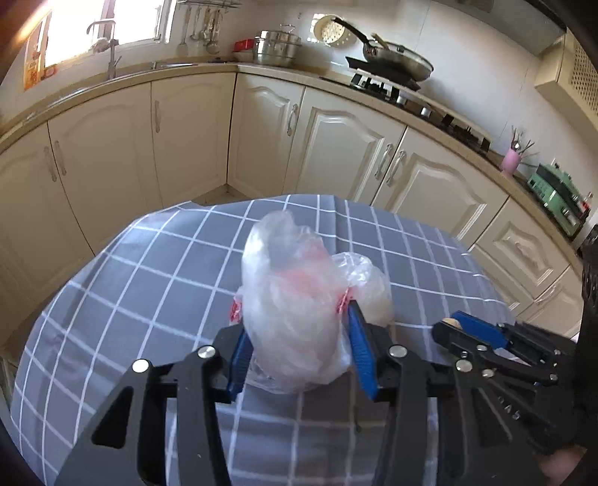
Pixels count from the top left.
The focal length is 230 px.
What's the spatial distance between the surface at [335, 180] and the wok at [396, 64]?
approximately 591 millimeters
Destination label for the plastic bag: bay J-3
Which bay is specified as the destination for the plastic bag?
Bay J-3
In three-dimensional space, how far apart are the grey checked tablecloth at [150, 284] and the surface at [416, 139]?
approximately 765 millimeters
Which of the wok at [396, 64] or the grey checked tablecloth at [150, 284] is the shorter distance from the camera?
the grey checked tablecloth
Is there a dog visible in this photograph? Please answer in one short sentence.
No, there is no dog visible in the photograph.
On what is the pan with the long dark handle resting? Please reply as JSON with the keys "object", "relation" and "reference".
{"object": "pan", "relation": "on", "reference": "stove"}
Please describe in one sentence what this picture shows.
The picture shows a gripper with blue pads positioned at a crumpled translucent plastic bag above a checked cloth, in a kitchen with pale cabinets, a sink and a stove.
